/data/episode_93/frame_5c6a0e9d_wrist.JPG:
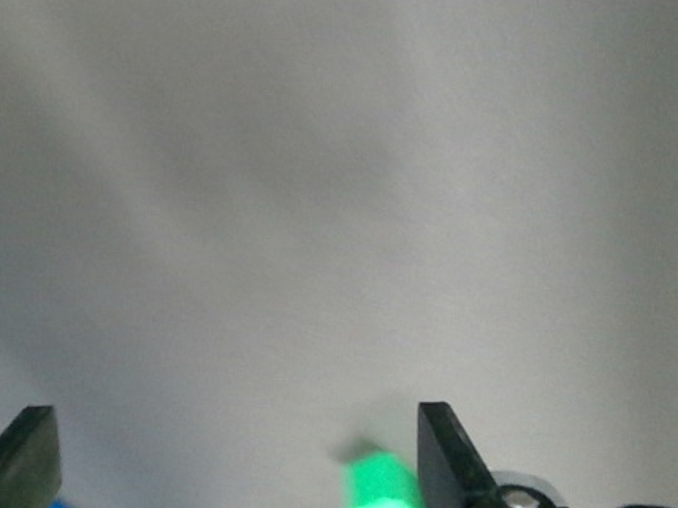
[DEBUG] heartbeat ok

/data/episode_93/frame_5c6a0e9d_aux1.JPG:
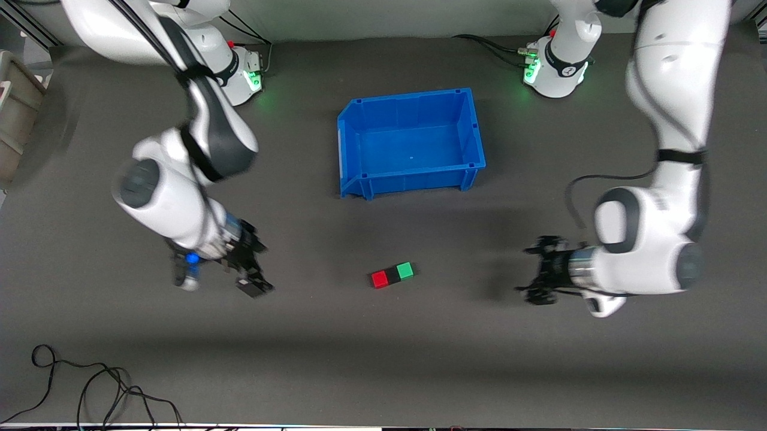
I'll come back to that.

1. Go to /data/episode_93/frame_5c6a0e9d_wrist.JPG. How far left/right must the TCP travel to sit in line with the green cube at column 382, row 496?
Right by 7.6 cm
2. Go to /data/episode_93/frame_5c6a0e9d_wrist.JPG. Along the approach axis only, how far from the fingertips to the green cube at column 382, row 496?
Around 21.5 cm
